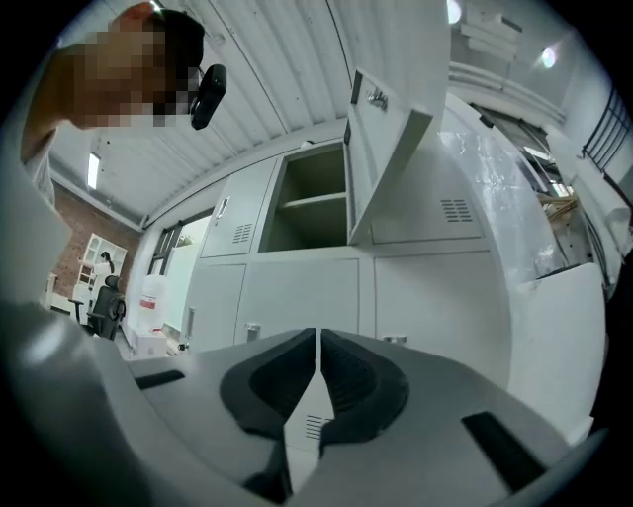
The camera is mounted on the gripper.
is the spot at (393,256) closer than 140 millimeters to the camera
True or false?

false

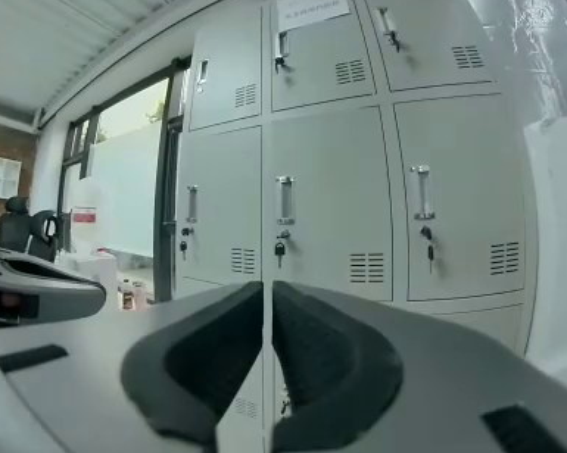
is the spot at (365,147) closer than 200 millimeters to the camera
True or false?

false

